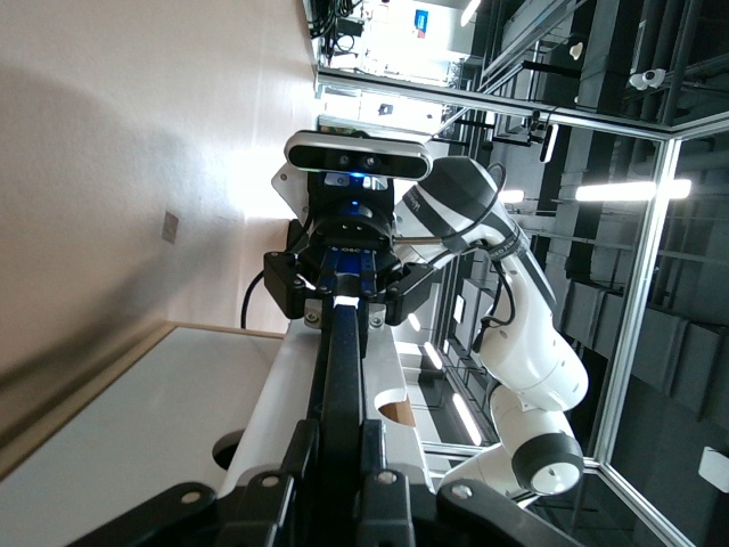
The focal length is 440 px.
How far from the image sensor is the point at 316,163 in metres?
0.336

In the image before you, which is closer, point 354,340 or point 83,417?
point 354,340

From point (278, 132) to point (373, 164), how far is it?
588 mm

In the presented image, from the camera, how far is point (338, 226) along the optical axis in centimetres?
33.3

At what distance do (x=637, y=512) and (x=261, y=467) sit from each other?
161.7cm

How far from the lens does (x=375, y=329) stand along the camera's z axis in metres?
0.284

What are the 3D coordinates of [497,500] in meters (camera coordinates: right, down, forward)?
(0.031, 0.053, 0.105)

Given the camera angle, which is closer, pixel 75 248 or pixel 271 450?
pixel 271 450

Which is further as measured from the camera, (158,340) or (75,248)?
(158,340)

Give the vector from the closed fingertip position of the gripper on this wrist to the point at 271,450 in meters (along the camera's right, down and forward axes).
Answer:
(-0.027, 0.004, 0.006)

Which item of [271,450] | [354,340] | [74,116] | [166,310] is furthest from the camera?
[166,310]

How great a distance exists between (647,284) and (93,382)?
162.1cm

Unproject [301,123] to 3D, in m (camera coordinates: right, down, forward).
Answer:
(-0.183, -0.423, 1.204)

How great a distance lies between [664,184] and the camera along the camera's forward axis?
1456mm

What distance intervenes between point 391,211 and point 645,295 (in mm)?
1434

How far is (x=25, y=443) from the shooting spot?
0.218 metres

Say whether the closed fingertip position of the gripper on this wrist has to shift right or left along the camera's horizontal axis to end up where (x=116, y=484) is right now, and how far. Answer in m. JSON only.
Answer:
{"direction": "left", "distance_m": 0.108}

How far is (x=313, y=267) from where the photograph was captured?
12.73 inches

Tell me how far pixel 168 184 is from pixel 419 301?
0.226 meters

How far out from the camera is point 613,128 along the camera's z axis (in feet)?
4.700

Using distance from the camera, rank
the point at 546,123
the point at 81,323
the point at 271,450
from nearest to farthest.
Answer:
1. the point at 271,450
2. the point at 81,323
3. the point at 546,123

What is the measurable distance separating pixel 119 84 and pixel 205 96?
166 millimetres

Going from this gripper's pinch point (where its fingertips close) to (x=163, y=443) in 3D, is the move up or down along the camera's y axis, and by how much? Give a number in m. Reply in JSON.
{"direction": "down", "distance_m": 0.027}

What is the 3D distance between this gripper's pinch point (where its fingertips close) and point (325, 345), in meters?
0.070

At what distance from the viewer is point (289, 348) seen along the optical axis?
253 millimetres

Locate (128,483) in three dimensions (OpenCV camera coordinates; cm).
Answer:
(-11.3, 9.7, 20.7)

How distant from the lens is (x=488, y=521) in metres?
0.097
